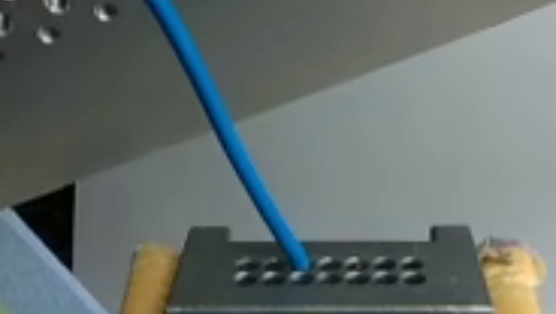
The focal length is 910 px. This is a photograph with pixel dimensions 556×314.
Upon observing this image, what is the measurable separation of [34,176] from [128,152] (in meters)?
0.036

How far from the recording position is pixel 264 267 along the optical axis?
0.130 metres

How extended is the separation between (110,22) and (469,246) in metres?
0.184

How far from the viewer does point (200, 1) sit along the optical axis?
28.8 cm

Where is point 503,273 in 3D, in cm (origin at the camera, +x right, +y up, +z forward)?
(3.4, -1.7, 13.5)

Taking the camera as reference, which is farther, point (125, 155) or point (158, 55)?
point (125, 155)

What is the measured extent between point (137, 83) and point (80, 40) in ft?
0.087

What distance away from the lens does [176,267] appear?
136 millimetres

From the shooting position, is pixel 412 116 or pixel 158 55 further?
pixel 412 116

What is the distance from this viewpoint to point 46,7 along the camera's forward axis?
283mm

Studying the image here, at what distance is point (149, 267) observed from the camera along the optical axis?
136mm

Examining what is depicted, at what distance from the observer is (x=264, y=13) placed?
29.5cm

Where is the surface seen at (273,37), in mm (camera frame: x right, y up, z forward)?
(-1, 40, 304)

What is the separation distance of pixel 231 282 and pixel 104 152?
21.9 cm

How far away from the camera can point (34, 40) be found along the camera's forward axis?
0.292 meters

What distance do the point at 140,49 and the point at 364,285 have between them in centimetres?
19.2

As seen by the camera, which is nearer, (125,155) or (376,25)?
(376,25)

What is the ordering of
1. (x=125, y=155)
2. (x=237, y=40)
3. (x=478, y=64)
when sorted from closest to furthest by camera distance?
1. (x=237, y=40)
2. (x=125, y=155)
3. (x=478, y=64)

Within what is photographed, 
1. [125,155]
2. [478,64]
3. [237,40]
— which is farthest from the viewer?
[478,64]

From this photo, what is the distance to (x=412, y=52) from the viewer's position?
318 millimetres

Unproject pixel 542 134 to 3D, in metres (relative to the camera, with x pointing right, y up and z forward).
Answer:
(0.218, 0.019, 0.739)

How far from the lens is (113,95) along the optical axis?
1.033ft
